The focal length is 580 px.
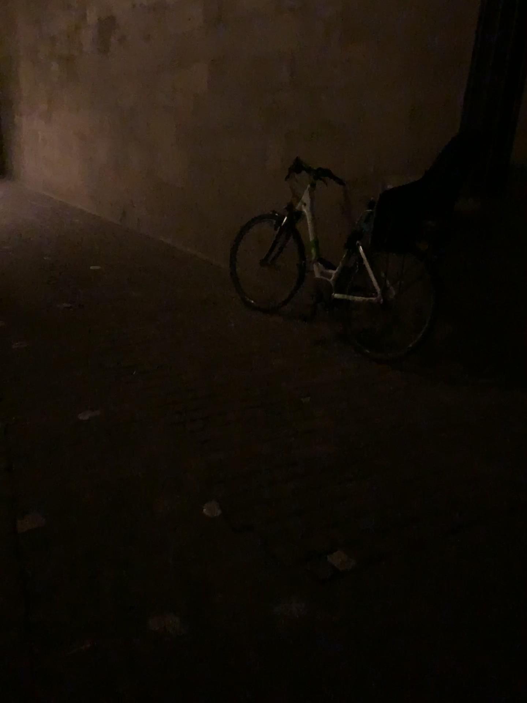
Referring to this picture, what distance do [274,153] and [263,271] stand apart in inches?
41.0

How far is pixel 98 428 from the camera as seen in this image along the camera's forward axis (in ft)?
8.77

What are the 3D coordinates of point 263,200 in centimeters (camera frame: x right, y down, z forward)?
(1, -121, 491)

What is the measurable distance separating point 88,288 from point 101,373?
165cm

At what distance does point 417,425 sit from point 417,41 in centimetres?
232

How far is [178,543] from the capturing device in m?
1.96

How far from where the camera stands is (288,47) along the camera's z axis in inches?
174

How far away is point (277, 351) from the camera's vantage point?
3564 mm

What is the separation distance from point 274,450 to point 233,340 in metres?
1.30

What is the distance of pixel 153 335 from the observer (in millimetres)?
3783

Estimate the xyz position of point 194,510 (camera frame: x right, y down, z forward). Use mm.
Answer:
(-246, 609, 2131)

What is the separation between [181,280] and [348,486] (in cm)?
307

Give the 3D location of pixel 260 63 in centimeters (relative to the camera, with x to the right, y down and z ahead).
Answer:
(-1, -227, 472)

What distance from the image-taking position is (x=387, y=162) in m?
3.82

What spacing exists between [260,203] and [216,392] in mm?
2402

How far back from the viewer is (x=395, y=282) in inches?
147

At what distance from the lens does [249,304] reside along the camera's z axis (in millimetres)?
4336

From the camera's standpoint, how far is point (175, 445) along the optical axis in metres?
2.56
